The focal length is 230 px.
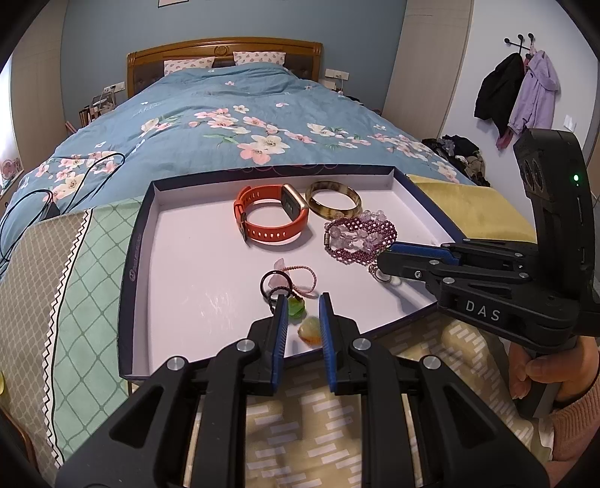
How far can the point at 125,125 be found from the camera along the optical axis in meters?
0.62

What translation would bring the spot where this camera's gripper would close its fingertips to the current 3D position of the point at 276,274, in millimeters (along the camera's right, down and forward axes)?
(-18, -11, 31)

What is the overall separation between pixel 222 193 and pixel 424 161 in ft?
2.31

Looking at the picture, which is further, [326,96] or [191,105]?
[326,96]

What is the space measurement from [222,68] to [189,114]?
1.25 meters

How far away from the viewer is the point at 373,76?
1944 millimetres

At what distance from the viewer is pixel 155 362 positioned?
0.11m

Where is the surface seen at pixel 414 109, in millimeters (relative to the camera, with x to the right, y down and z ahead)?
(1098, -1297, 1795)

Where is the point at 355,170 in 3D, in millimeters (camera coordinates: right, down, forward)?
(65, -88, 270)

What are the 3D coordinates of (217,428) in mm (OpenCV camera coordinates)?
(-21, 47, 40)

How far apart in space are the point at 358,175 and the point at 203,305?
8.97 inches

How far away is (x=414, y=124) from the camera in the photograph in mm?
1856

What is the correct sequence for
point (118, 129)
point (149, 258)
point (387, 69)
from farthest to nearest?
point (387, 69), point (118, 129), point (149, 258)

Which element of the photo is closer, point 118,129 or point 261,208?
point 261,208

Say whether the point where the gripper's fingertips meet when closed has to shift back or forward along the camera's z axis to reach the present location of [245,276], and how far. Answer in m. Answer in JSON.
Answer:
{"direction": "forward", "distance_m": 0.038}

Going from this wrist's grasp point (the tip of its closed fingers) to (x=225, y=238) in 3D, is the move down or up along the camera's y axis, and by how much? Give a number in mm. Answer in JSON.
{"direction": "up", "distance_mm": 37}

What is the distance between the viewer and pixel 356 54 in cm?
173.0

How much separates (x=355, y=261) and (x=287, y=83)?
1656 millimetres

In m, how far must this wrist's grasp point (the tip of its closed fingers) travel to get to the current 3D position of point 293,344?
0.03

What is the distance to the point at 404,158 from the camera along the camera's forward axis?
639 mm

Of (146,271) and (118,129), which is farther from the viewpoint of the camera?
(118,129)

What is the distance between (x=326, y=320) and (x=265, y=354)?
3.3 centimetres

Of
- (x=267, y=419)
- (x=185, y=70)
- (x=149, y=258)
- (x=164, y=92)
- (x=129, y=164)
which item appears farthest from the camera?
(x=185, y=70)

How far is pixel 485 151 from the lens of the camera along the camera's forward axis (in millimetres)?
1213

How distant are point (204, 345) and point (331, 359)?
9.2 centimetres

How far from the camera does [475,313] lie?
83 millimetres

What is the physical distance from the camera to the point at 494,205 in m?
0.35
